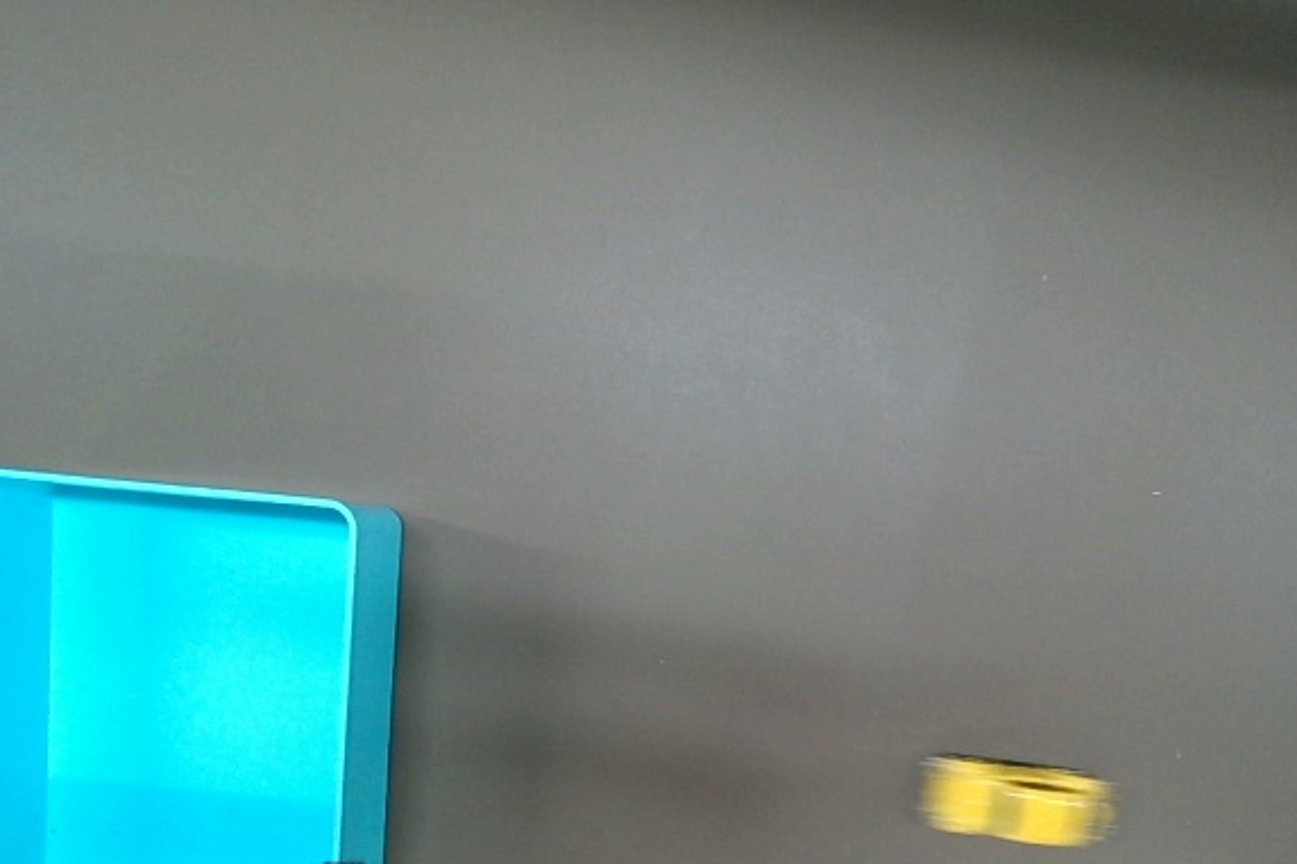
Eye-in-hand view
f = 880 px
### Viewed in portrait after an anticlockwise quarter-turn, does the car lie toward the top or bottom?
top

### A crop window starts centred on the image; to move it farther from the car, should it slide right or left?
left

